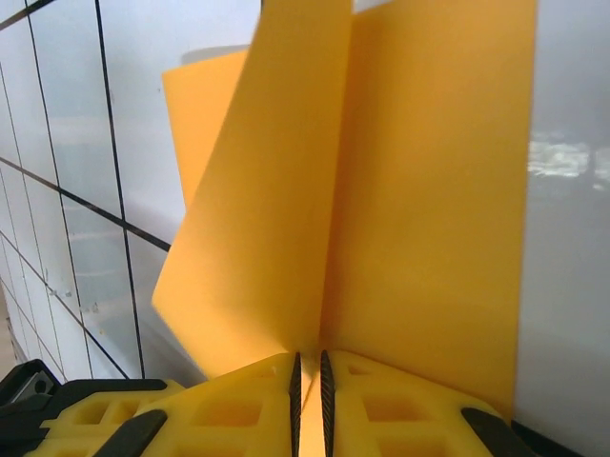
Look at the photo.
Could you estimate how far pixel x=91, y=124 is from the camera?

7 in

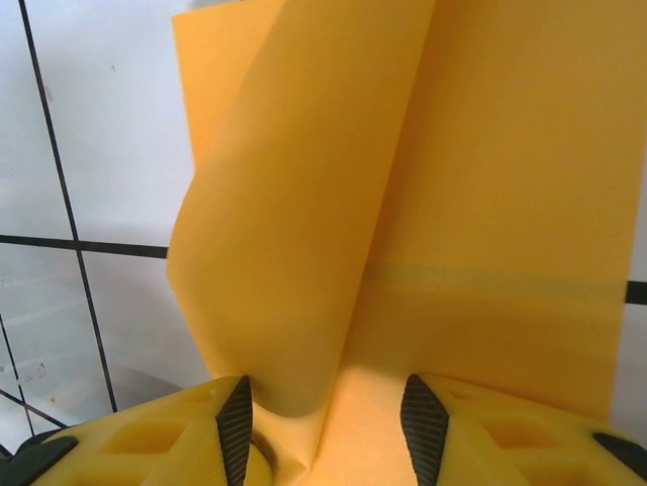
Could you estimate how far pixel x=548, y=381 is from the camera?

3 in

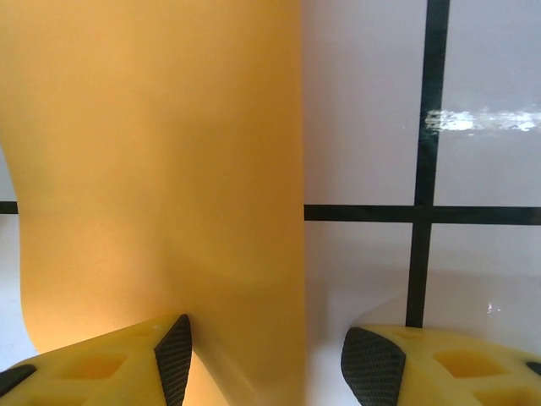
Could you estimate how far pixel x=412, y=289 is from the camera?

3 in

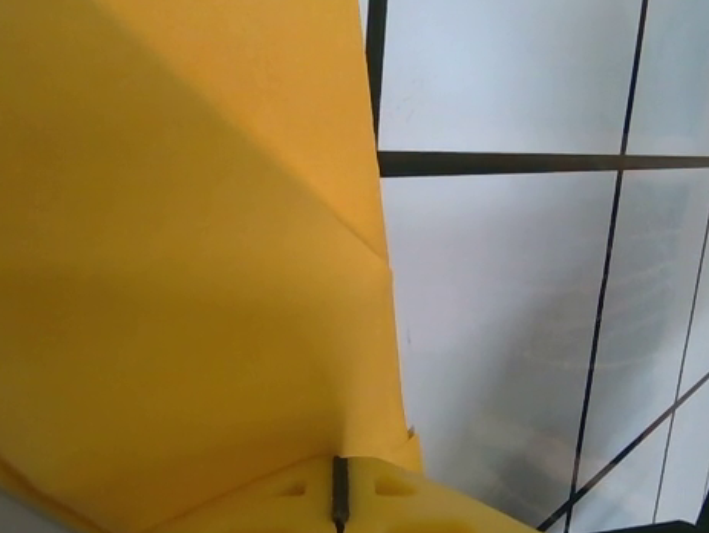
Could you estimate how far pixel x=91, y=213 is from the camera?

2 in

